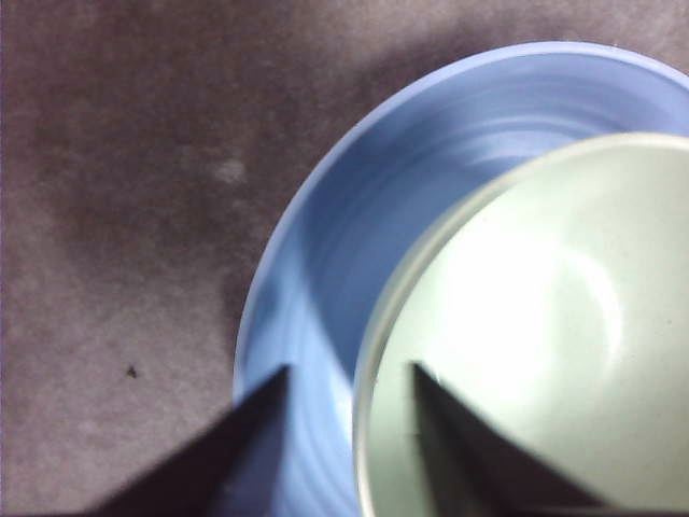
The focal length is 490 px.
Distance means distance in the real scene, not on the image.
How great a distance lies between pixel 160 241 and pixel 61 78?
0.054 metres

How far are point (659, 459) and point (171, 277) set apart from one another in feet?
0.550

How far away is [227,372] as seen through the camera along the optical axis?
0.526 ft

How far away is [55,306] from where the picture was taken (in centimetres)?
14.8

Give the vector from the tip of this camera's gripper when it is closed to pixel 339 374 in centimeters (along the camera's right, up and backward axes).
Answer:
(-0.5, -0.8, -3.7)

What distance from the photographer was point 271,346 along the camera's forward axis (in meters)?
0.145

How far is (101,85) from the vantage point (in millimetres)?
144

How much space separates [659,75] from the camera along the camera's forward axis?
6.03 inches

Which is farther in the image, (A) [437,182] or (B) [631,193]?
(A) [437,182]

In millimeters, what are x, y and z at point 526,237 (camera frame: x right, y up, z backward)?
(57, 7, -161)

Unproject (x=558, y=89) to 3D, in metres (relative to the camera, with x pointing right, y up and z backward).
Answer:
(0.065, 0.054, -0.156)

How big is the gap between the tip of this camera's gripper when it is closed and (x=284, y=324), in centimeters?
3.3

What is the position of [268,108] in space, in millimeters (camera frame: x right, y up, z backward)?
(-26, 47, -154)

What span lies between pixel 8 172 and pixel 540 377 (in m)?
0.181

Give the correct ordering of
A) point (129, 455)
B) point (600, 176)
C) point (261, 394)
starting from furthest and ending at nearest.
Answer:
point (129, 455) → point (600, 176) → point (261, 394)

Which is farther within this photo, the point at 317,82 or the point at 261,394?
the point at 317,82

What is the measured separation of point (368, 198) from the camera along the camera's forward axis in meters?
0.152

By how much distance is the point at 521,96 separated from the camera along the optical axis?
156 mm

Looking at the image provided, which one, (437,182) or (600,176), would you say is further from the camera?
(437,182)

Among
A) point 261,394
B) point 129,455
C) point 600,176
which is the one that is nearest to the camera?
point 261,394

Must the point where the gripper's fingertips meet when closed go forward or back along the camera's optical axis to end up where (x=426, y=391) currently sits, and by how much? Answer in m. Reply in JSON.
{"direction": "back", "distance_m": 0.021}

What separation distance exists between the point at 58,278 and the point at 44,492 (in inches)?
2.69

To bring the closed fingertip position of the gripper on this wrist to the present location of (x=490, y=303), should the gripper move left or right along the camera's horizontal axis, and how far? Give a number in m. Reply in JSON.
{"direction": "right", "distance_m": 0.045}

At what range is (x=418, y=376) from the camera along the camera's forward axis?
0.111 metres

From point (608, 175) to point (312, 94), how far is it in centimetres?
9.1

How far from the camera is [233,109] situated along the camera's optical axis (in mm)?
152

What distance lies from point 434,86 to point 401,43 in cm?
2.7
